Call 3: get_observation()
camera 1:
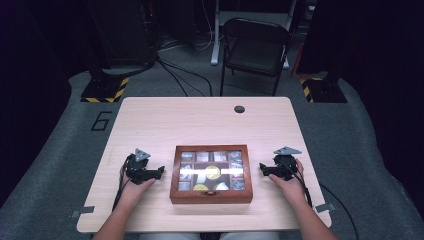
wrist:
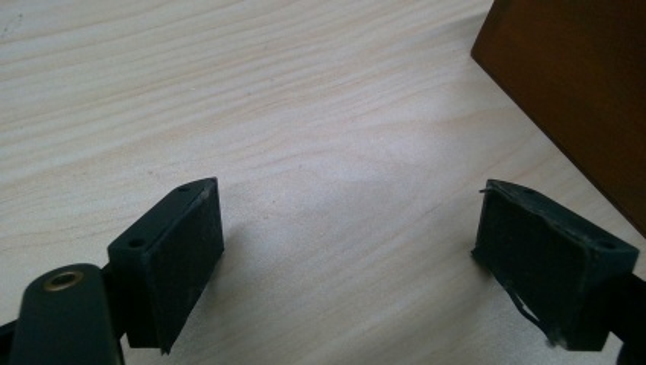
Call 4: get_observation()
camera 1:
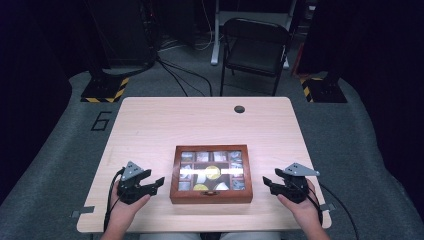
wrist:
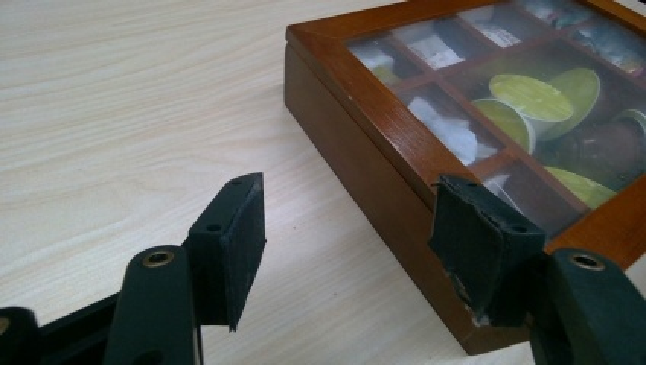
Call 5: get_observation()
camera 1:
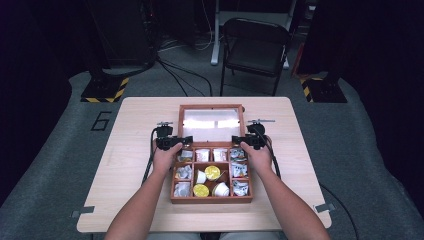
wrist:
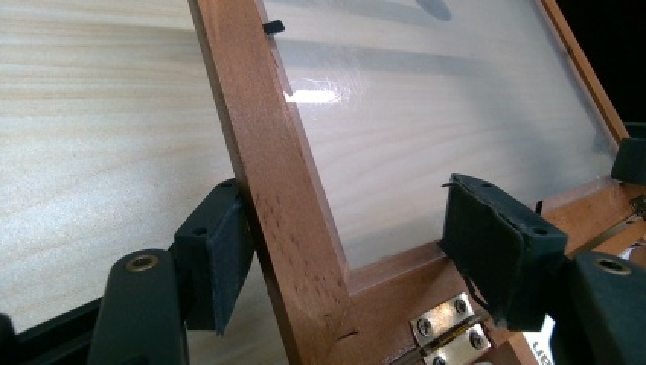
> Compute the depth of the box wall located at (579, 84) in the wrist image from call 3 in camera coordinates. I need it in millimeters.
103 millimetres
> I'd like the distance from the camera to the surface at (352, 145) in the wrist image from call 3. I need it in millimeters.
119 millimetres
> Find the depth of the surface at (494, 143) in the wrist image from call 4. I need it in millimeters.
169 millimetres
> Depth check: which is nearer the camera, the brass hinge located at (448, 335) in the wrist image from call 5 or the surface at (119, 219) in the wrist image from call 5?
The brass hinge located at (448, 335) in the wrist image from call 5
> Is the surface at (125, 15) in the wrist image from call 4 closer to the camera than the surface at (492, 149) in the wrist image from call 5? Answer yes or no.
No
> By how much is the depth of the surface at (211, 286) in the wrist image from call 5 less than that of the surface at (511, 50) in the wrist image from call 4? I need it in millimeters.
157 millimetres
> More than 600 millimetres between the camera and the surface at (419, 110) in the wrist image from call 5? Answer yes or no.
No
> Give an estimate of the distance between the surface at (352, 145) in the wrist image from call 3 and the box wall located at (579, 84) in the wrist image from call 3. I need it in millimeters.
74 millimetres
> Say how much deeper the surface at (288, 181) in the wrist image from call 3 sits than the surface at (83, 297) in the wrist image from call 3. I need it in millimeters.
57 millimetres
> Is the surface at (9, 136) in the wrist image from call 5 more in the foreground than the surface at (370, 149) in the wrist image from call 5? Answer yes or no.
Yes
